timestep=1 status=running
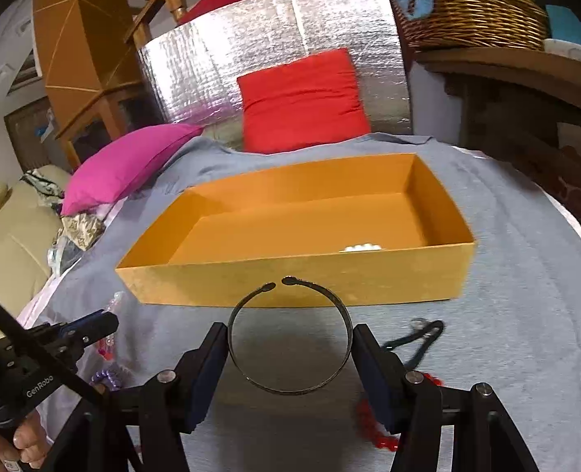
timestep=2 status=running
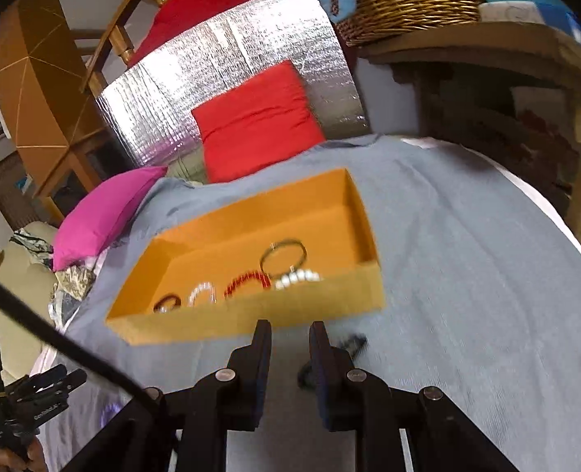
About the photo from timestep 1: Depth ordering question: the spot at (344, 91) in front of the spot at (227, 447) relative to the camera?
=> no
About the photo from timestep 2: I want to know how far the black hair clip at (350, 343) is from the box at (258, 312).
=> approximately 8.8 centimetres
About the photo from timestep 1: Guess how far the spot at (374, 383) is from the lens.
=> approximately 7.7 centimetres
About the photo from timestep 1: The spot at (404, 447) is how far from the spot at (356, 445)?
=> approximately 10.9 centimetres
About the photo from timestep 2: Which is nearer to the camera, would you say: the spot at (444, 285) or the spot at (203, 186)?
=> the spot at (444, 285)
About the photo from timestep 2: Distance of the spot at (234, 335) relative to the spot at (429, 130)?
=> approximately 101.4 centimetres
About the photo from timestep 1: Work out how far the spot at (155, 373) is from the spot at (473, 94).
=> approximately 115.6 centimetres
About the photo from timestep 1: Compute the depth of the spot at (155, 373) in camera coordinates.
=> approximately 19.2 centimetres
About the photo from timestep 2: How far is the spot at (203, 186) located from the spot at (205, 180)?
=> approximately 38.5 centimetres
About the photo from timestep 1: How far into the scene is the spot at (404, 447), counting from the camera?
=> approximately 4.2 centimetres
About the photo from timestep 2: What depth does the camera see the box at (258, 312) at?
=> approximately 22.3 centimetres
